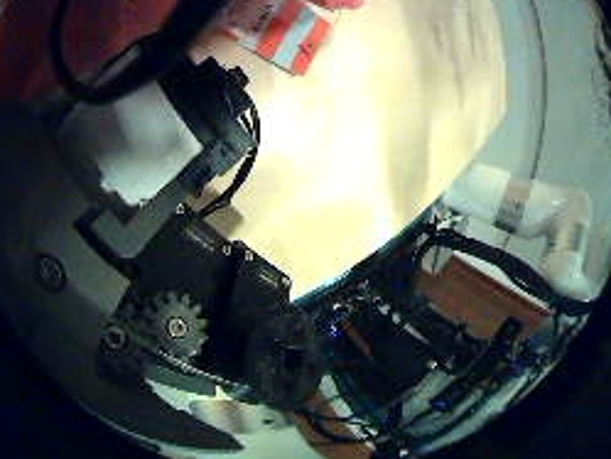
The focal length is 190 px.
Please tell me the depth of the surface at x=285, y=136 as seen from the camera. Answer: Roughly 9.4 centimetres.
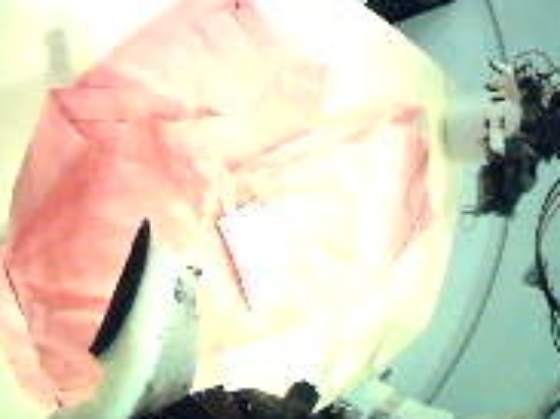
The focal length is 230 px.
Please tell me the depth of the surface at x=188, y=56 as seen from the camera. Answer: Roughly 14.5 centimetres.
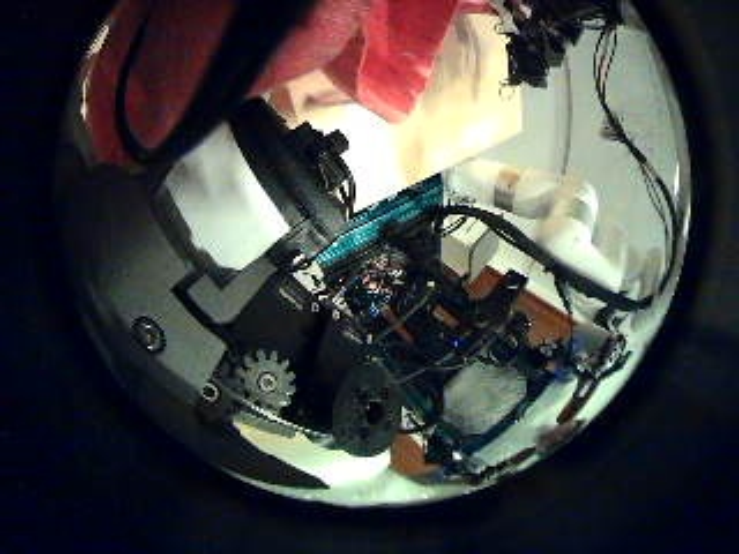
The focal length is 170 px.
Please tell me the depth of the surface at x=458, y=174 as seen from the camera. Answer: Roughly 37.1 centimetres.
